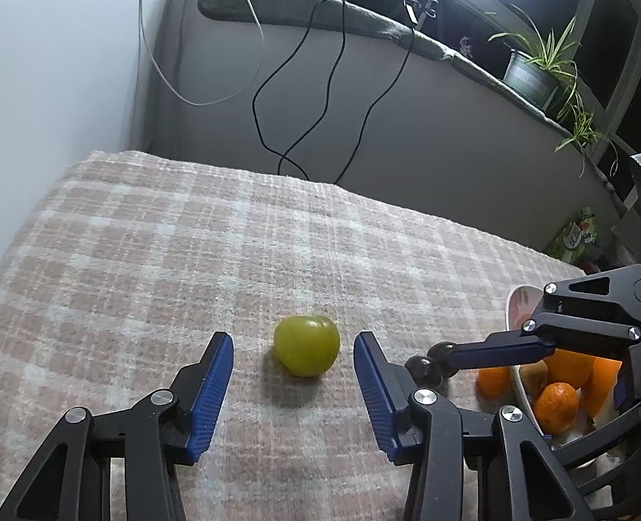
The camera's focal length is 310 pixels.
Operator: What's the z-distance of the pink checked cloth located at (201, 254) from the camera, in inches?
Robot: 7.2
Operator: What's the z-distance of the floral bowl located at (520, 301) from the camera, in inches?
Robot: 8.9
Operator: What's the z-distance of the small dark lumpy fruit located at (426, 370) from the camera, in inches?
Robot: 6.2
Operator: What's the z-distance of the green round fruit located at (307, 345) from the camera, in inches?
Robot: 5.6
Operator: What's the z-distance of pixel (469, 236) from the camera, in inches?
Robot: 12.9
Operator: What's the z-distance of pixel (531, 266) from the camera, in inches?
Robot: 13.7
